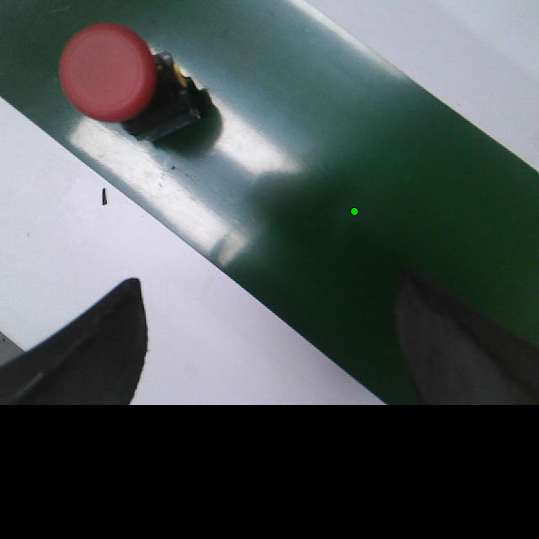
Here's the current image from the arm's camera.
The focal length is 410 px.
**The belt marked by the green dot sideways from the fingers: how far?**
Right: 4.4 cm.

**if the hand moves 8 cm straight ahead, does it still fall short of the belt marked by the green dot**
Yep.

